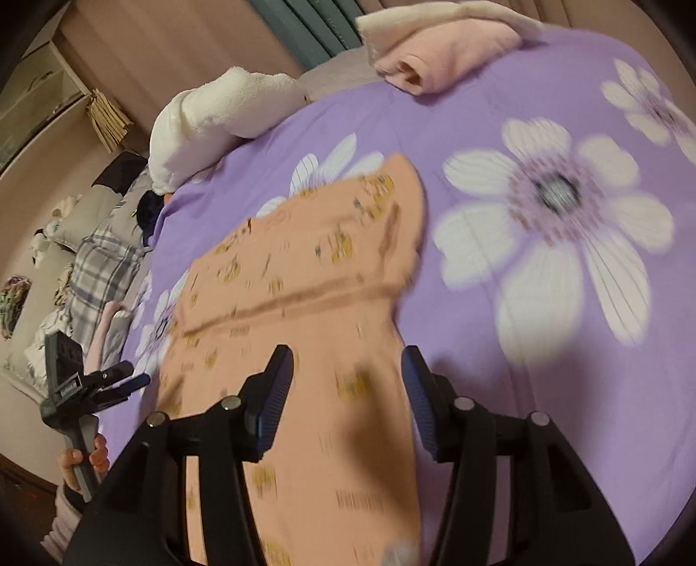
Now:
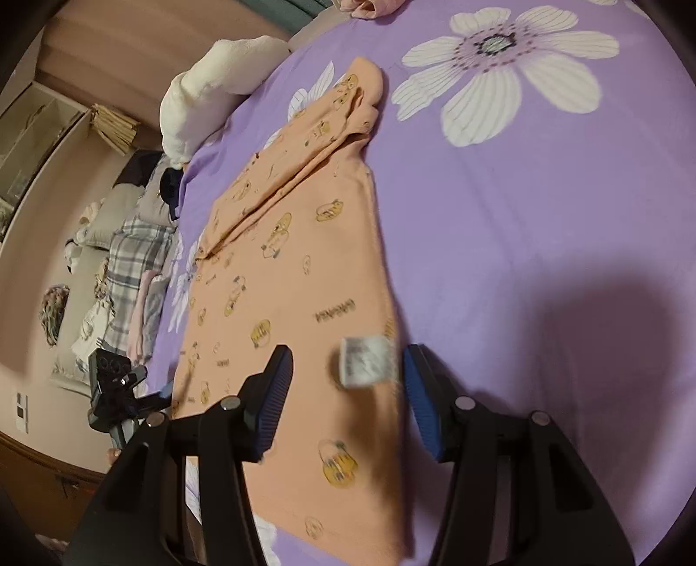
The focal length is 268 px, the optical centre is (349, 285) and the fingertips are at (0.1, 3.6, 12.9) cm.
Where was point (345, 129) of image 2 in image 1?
[381, 275]
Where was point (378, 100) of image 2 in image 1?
[420, 239]
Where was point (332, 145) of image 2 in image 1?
[360, 288]
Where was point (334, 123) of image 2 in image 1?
[361, 249]
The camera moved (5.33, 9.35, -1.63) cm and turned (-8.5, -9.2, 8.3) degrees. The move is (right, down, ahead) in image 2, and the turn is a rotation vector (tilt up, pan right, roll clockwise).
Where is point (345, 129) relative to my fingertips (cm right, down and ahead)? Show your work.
In image 1: (381, 275)
Lens distortion: too large to triangulate
Depth by eye ≈ 21.1 cm
Right of the camera ≈ -0.4 cm
Down from the camera ≈ -14.0 cm
From the fingertips = (right, down, depth) - fingertips = (-0.4, -14.0, 21.1) - (0.1, 3.6, 12.9) = (-0.5, -17.6, 8.2) cm
Would the fingertips close on that exact spot? no
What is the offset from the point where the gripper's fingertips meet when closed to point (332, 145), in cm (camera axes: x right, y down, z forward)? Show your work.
In image 1: (360, 288)
Lens distortion: too large to triangulate
Depth by eye ≈ 21.9 cm
Right of the camera ≈ -1.5 cm
Down from the camera ≈ -12.6 cm
From the fingertips = (right, down, depth) - fingertips = (-1.5, -12.6, 21.9) - (0.1, 3.6, 12.9) = (-1.6, -16.2, 9.0) cm
Would the fingertips close on that exact spot? no
